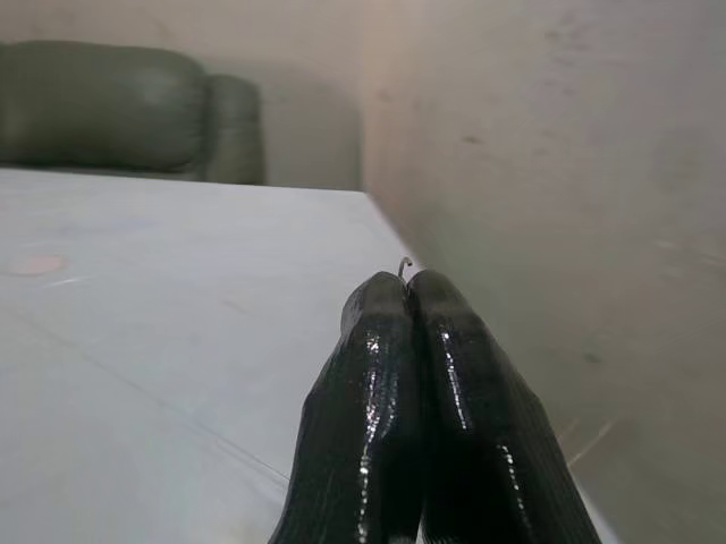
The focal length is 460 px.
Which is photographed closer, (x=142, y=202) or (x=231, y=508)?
(x=231, y=508)

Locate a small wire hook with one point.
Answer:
(405, 264)

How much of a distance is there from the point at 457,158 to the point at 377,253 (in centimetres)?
37.3

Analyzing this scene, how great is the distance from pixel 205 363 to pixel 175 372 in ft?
0.069

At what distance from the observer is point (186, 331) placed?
0.359m

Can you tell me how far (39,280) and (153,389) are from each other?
211 mm

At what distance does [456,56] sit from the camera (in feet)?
2.838

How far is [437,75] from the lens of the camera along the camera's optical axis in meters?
0.937

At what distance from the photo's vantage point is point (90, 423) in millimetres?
260

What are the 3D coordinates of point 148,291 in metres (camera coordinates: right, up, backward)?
(-0.193, -0.028, -0.414)

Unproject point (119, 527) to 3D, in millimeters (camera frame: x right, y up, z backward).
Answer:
(-109, -119, -204)

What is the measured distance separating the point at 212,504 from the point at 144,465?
4.6 cm

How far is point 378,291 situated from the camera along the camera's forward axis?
0.087 m

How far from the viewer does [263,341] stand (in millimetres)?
354

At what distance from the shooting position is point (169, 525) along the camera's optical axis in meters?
0.207

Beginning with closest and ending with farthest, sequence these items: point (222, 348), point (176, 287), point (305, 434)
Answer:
point (305, 434) → point (222, 348) → point (176, 287)

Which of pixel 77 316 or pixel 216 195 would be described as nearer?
pixel 77 316

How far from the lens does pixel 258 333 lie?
14.33 inches
